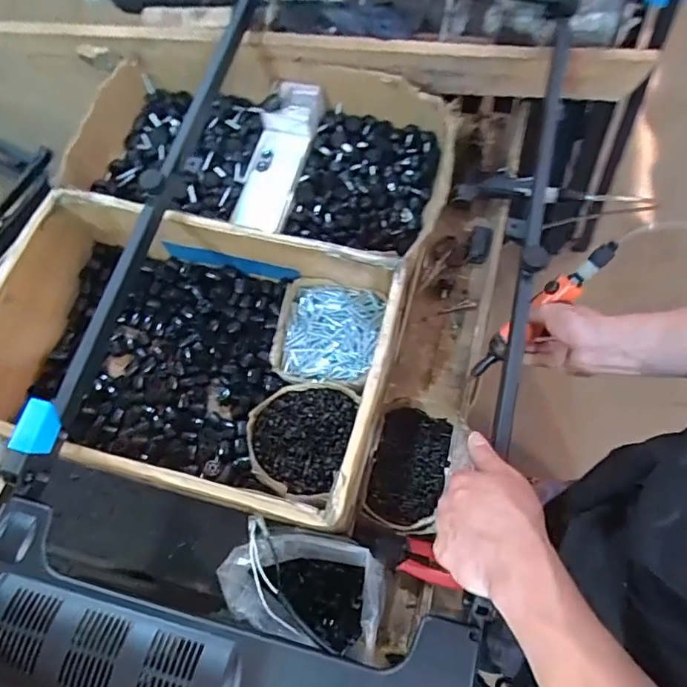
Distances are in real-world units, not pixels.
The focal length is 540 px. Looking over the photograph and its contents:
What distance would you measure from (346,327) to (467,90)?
19.71 inches

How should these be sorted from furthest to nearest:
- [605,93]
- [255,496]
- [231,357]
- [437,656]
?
1. [605,93]
2. [231,357]
3. [255,496]
4. [437,656]

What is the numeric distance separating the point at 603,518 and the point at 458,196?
23.59 inches

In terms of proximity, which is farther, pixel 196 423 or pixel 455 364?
pixel 455 364

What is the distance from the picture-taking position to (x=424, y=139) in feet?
3.00

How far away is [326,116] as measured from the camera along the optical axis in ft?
3.05

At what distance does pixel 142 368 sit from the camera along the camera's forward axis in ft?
2.70

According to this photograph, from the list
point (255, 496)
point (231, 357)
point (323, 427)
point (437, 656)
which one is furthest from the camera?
point (231, 357)

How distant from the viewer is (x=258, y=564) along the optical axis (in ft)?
1.93

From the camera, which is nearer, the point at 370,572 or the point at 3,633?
the point at 3,633

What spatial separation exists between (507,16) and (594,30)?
134 mm

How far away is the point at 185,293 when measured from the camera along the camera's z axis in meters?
0.84

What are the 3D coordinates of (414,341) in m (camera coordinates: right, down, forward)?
(0.118, -0.003, 0.894)

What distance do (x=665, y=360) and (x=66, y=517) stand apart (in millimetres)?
810

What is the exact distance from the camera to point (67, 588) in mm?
507

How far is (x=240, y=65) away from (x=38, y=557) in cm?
81.3

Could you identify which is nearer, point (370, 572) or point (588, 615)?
point (588, 615)

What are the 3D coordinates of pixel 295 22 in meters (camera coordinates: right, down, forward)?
(-0.083, -0.554, 0.924)

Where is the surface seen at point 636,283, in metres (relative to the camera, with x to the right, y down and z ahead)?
(0.381, -0.078, 0.696)

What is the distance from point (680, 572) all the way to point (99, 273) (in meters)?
0.83

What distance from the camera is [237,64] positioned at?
0.93 m

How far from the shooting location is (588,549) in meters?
0.60

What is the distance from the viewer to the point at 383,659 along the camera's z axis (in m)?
0.70
